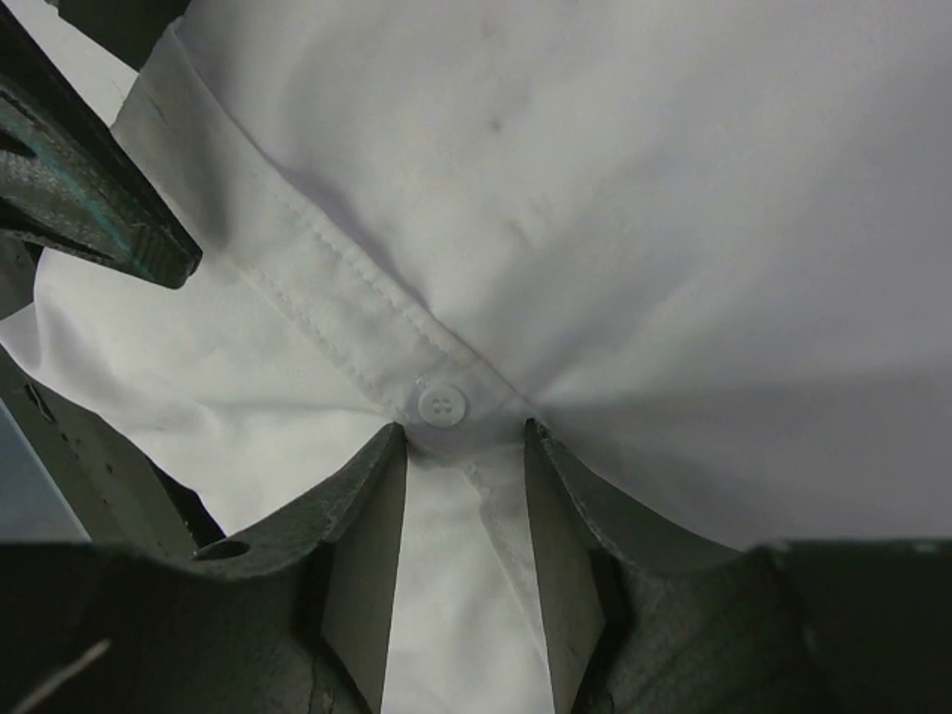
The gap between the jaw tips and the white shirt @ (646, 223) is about 2.8 inches.
